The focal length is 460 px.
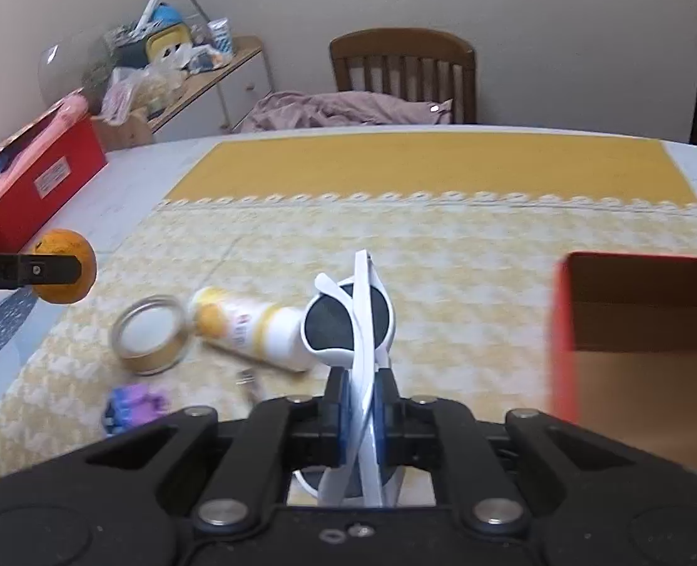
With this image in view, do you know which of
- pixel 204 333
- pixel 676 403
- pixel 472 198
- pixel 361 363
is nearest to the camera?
pixel 361 363

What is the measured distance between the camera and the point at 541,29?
1033mm

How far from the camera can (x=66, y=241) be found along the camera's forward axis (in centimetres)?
27.2

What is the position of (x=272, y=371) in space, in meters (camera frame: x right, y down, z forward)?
(-0.059, 0.068, 0.355)

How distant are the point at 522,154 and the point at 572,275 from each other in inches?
10.82

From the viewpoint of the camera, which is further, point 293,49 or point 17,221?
point 293,49

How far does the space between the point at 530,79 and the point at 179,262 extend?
3.580 feet

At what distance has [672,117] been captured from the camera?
3.526 feet

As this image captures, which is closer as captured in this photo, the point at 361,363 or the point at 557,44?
the point at 361,363

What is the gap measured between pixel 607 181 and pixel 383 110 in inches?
27.57

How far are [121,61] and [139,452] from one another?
46.78 inches

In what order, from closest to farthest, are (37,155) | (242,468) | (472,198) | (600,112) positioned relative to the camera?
(242,468)
(472,198)
(37,155)
(600,112)

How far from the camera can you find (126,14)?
3.483ft

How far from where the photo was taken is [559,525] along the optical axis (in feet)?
0.162

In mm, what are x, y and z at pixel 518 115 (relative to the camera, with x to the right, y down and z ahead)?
(487, -480, 1218)

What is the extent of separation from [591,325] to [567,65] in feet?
3.508

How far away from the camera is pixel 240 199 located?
56.7 centimetres

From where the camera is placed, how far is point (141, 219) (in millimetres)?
586

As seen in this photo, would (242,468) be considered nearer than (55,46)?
Yes

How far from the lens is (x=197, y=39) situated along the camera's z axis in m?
1.104

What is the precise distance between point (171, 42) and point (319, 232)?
2.956 feet

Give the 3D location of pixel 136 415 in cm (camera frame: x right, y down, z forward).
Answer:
(-14.5, 9.1, 28.8)

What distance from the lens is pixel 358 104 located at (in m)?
1.103
